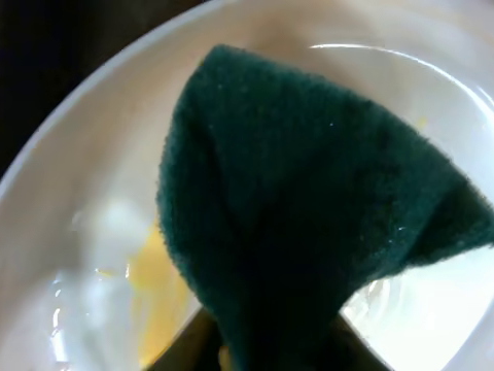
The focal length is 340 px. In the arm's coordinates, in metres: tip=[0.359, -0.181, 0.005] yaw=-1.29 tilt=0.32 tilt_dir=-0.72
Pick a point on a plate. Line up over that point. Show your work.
Plate: pixel (451, 61)
Where the gripper would land: (259, 287)
Offset right in the image ≈ 0.056 m
Offset up in the image ≈ 0.067 m
Image right, in the arm's axes = (cos(yaw), sin(yaw)) = (cos(-1.29), sin(-1.29)) = (0.277, -0.961)
Image up, in the arm's axes = (-sin(yaw), cos(yaw)) = (0.961, 0.277)
Move = offset right · image right + offset up · image up = 0.056 · (0.277, -0.961) + 0.067 · (0.961, 0.277) = (0.080, -0.035) m
Goal = tip + move = (0.359, -0.181) + (0.080, -0.035) = (0.439, -0.216) m
Distance to move = √(0.080² + (-0.035)²) = 0.087 m
Lined up already (within 0.02 m)? 0.087 ≥ 0.02, so no
